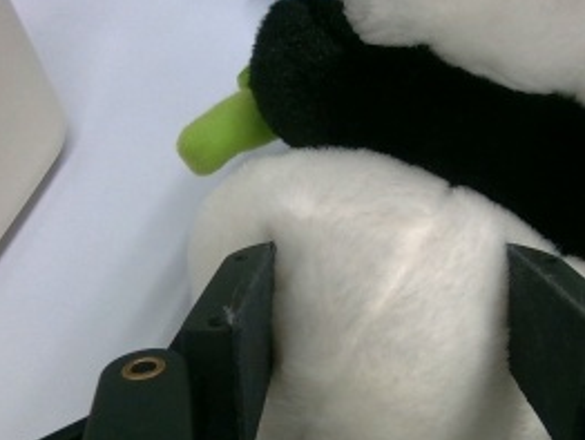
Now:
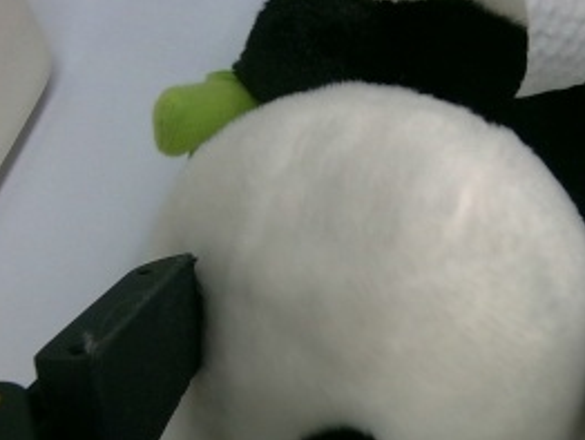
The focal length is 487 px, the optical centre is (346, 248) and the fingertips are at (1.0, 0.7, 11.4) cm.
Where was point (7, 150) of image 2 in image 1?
[16, 214]
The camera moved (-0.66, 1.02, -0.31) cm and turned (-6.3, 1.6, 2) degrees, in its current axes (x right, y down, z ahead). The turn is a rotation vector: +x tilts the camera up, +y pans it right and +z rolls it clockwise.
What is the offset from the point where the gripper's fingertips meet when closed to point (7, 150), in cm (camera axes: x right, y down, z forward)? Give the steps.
Match in image 1: (16, 214)
Lens distortion: small
Corrected for the turn = (16, 214) rotated by (6.3, -1.6, -2) degrees = (-11, 171)
Disparity in y = 171 - 150 = 21 px
Pixels from centre = 171 - 248 = -77 px
Depth = (focal length * move down - pixels from centre * move ahead) / disparity = (487 * 1.02 - (-77) * (-0.31)) / 21 = (496.74 - 23.87) / 21 = 472.87 / 21 = 22.5 cm
Right of the camera: about -15.8 cm
Down from the camera: about -4.6 cm
From the fingertips = (right, down, depth) - fingertips = (-15.8, -4.6, 22.5) - (1.0, 0.7, 11.4) = (-16.8, -5.3, 11.1) cm
Between the fingers? no
